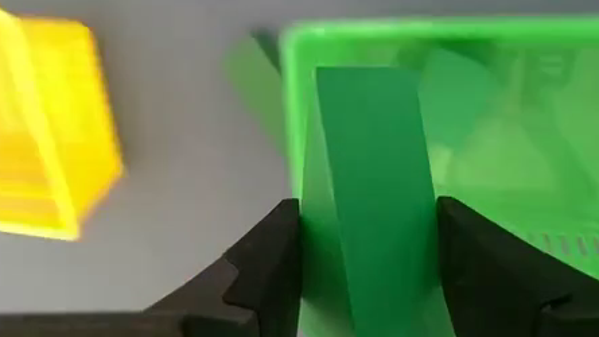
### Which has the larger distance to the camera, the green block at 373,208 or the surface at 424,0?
surface at 424,0

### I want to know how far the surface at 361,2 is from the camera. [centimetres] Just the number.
19.2

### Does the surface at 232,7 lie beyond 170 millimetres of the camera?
Yes.

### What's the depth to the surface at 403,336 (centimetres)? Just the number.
8.6

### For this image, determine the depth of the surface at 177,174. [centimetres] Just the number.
26.3

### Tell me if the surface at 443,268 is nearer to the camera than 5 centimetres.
No.

